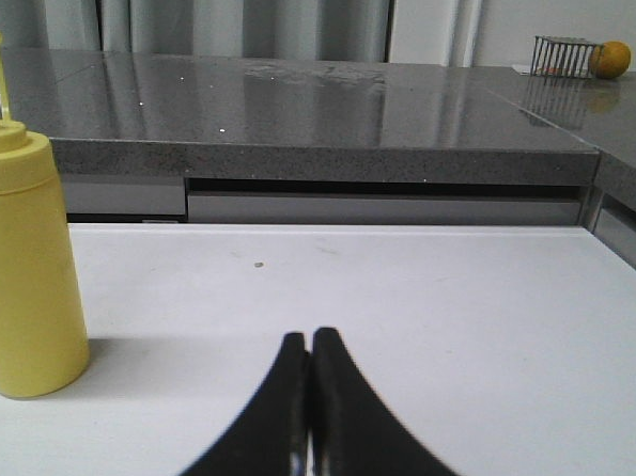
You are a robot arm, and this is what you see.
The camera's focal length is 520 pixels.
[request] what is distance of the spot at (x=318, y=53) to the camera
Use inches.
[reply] 43.4 in
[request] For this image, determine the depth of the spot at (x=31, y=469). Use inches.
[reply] 11.6 in
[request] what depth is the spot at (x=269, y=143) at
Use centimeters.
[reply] 55.0 cm
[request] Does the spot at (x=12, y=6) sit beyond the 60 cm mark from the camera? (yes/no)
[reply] yes
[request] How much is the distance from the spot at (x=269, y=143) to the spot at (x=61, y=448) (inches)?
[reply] 13.5 in
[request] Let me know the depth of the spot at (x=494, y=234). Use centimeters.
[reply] 59.6 cm
